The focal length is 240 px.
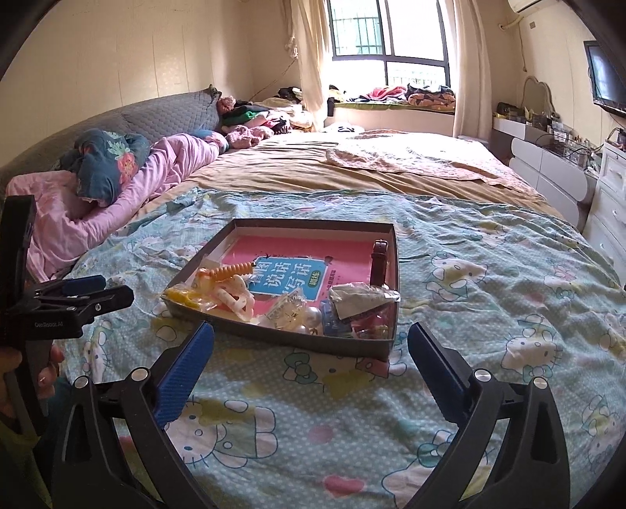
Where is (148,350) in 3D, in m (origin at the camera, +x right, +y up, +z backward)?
(-0.214, -0.123, -0.246)

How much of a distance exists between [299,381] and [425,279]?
213 mm

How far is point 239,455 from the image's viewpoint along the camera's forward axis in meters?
0.149

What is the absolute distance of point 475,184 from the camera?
592 millimetres

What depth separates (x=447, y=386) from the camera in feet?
0.226

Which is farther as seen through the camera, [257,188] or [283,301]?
[257,188]

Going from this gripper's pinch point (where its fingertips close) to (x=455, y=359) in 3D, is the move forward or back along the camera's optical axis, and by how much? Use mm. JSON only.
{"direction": "back", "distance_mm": 55}

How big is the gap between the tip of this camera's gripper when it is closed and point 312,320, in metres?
0.128

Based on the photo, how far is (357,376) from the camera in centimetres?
21.6

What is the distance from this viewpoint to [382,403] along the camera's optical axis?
7.28 inches

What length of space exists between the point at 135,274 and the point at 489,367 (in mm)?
584

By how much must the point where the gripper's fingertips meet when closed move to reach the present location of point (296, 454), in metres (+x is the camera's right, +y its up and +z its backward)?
(-0.013, -0.129, -0.022)

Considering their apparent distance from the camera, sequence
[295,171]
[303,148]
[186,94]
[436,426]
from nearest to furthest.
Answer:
[436,426] < [295,171] < [303,148] < [186,94]

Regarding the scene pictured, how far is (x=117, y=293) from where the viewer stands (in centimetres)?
14.5

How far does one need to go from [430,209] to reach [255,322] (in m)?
0.435

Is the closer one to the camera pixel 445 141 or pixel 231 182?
pixel 231 182

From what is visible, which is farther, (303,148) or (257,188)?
(303,148)

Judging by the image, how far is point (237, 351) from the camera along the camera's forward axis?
0.249m

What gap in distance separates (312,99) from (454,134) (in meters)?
1.611

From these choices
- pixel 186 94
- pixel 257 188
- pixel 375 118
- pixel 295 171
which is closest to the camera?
pixel 257 188

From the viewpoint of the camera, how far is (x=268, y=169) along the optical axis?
90.8cm

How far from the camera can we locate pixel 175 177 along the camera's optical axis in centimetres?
96.3

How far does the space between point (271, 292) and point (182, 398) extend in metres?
0.255

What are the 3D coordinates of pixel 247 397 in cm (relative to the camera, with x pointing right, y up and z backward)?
(-6.1, -13.6, -20.0)

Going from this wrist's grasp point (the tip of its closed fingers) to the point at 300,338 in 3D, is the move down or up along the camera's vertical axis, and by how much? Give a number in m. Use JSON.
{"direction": "down", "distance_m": 0.044}

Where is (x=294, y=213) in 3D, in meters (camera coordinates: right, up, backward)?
(-0.037, 0.099, -0.542)
